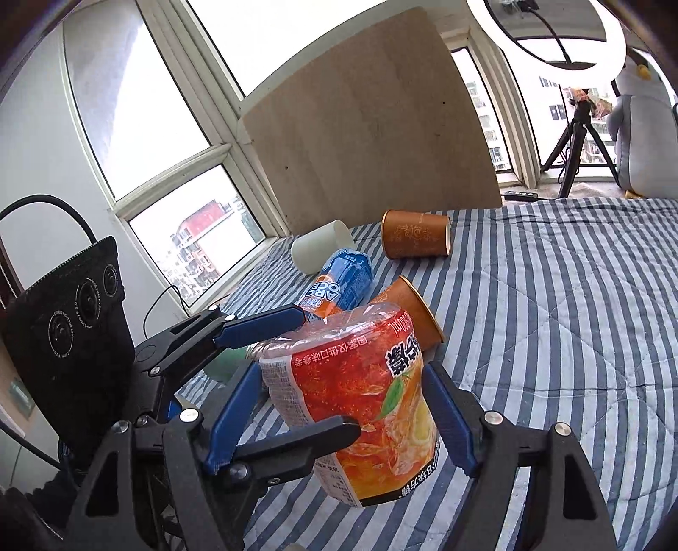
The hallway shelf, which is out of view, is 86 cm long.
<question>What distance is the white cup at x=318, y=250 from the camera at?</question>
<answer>43.3 cm</answer>
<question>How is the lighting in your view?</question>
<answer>Bright daylight, with the windows overexposed.</answer>
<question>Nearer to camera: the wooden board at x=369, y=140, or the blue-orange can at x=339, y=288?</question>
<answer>the blue-orange can</answer>
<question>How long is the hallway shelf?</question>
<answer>The hallway shelf is 86 cm long.</answer>
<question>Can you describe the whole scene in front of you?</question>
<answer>My gripper is around a container with a red and orange label, above a striped quilted cover. Cups and a can lie on their sides behind it. Further back there are windows, a large brown panel, a tripod and a plush penguin.</answer>
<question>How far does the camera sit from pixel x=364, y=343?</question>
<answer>10.0 cm</answer>
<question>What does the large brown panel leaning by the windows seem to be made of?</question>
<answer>It seems to be made of wood, such as plywood.</answer>
